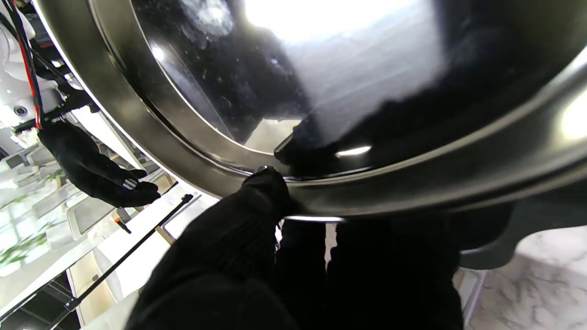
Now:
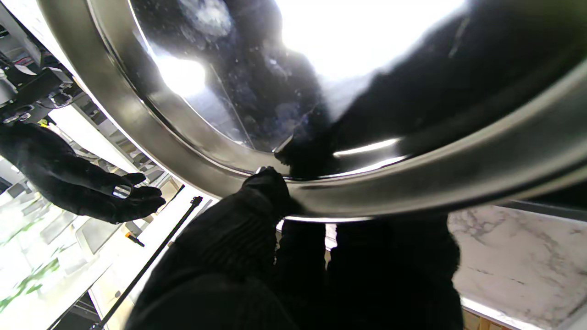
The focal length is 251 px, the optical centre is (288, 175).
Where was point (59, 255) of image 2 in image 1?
[47, 230]
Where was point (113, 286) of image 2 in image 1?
[92, 269]
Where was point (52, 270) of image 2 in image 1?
[38, 243]
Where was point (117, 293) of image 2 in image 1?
[95, 277]
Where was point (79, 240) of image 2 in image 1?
[69, 219]
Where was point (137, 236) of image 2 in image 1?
[126, 223]
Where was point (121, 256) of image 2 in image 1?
[107, 239]
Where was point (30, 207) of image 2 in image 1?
[27, 180]
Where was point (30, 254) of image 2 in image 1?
[20, 225]
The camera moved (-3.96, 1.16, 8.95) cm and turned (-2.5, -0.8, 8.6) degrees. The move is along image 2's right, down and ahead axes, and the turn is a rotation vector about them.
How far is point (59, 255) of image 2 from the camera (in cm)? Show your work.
In image 1: (47, 230)
Lens distortion: small
With the camera's turn undone = (47, 230) rotated by (2.5, 0.8, -8.6) degrees = (66, 252)
Shift in x = 66 − 59 = 7 px, too small to triangulate
Estimated depth ≈ 136.0 cm
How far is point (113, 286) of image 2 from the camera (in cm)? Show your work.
In image 1: (92, 269)
Lens distortion: small
With the camera's turn undone = (92, 269) rotated by (2.5, 0.8, -8.6) degrees = (116, 283)
Shift in x = 116 − 113 = 3 px, too small to triangulate
Estimated depth ≈ 234.0 cm
